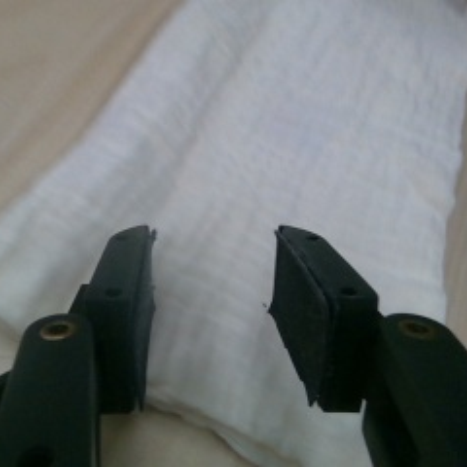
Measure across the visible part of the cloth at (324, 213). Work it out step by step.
Real size ≈ 15.4 cm
Opposite edges: (114, 95), (440, 278)
Size in the image = √((440 − 114)² + (278 − 95)²) = 374 px
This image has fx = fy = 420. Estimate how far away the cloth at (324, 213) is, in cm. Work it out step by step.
Depth = focal length × real size / size in the image = 420 × 15.4 / 374 = 17.3 cm
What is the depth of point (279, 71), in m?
0.208
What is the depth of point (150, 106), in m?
0.177
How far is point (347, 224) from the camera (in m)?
0.169
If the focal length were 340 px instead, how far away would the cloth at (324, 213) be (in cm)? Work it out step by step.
Depth = focal length × real size / size in the image = 340 × 15.4 / 374 = 14.0 cm
